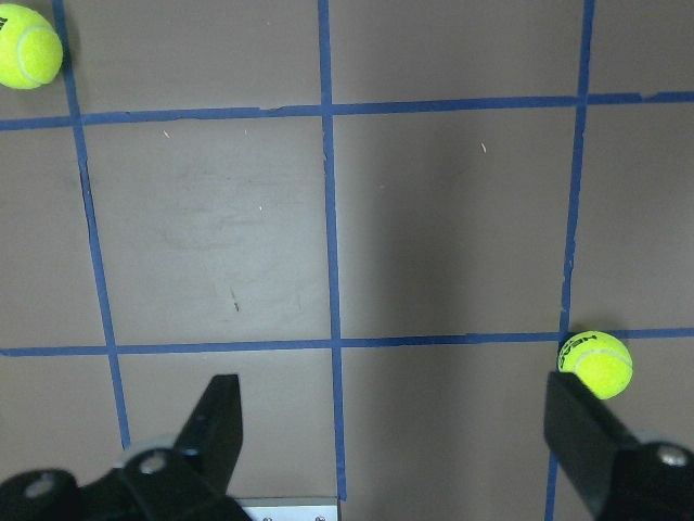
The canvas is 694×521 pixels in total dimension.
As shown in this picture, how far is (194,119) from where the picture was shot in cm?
48.0

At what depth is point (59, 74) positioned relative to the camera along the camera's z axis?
1.540 ft

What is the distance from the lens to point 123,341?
1.765ft

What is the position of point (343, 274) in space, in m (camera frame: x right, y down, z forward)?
(-0.013, 0.016, 0.518)

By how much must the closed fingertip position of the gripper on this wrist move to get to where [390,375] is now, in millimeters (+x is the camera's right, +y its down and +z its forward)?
(26, 87, 387)

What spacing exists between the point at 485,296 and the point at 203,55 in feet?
1.18

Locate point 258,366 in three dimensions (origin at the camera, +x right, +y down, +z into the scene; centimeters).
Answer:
(-10.5, 11.5, 54.5)

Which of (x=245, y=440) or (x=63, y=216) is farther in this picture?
(x=245, y=440)

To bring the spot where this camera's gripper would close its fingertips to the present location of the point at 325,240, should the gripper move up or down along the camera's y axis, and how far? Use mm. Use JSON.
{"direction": "up", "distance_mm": 57}

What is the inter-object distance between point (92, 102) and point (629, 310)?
572 mm

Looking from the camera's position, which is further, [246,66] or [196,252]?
[196,252]

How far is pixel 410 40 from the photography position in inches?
18.20

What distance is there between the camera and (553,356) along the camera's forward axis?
1.772ft

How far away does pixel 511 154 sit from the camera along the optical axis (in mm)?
488

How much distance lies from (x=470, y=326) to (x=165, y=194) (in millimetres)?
336

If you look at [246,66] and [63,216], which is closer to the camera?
[246,66]

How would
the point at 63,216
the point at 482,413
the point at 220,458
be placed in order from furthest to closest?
the point at 482,413, the point at 63,216, the point at 220,458

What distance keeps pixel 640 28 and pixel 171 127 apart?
1.452 feet

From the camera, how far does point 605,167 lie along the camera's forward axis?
49.0cm

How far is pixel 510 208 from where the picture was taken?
1.643ft

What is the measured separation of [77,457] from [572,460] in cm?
60.7

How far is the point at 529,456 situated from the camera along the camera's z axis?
57.1 cm

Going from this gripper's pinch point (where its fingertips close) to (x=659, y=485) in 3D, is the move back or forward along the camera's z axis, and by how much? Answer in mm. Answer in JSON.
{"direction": "back", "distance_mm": 69}

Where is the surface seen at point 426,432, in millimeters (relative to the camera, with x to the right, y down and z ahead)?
(79, 193, 564)

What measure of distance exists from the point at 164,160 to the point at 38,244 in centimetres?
16.0

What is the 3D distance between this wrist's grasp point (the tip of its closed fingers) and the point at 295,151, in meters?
0.36

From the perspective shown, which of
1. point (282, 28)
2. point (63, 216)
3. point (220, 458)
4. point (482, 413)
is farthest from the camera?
point (482, 413)
